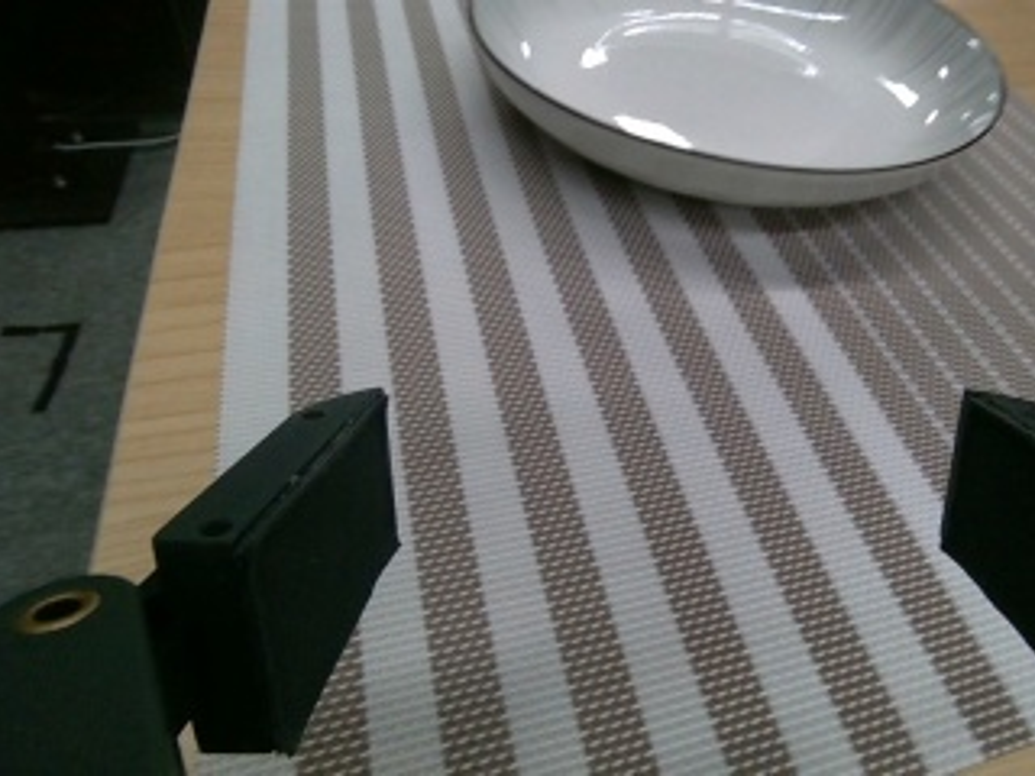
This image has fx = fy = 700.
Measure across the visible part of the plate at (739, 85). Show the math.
Real size ≈ 15.1 cm
Opposite edges: (515, 103), (1004, 103)
Size in the image = 1004 - 515 = 489 px
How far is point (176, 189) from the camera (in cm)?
20.0
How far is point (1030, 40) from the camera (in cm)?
33.3
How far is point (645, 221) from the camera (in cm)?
21.0
